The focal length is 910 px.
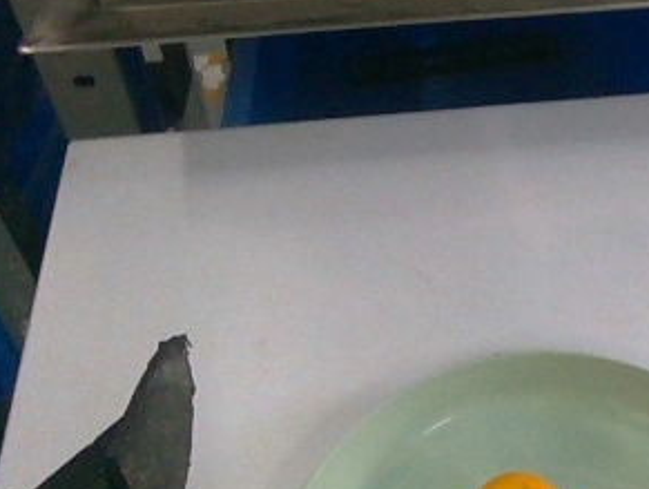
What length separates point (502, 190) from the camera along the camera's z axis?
404mm

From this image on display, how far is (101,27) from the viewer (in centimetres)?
38.8

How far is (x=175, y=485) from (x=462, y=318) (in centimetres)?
26.6

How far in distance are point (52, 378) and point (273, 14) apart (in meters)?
0.165

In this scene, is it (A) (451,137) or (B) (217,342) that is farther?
(A) (451,137)

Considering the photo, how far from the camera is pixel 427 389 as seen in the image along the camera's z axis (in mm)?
317

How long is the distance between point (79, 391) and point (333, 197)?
5.25 inches

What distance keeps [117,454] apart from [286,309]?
0.282 meters

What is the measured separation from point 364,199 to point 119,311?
0.114 m

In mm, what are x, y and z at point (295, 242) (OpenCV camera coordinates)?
(-11, -1, 395)

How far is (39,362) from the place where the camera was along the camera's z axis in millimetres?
369

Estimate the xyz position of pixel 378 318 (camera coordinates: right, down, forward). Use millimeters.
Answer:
(22, 29, 364)

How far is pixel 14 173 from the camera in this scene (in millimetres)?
604

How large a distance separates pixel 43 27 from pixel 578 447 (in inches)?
10.68

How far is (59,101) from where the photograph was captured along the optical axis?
561 millimetres

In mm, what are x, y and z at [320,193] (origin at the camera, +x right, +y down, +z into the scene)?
(-1, -23, 414)

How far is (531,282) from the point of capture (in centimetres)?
36.8

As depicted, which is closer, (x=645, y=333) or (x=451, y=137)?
(x=645, y=333)

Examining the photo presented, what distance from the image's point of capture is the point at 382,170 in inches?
16.56

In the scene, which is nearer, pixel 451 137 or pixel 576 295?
pixel 576 295

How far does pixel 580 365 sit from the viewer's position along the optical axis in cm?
31.7
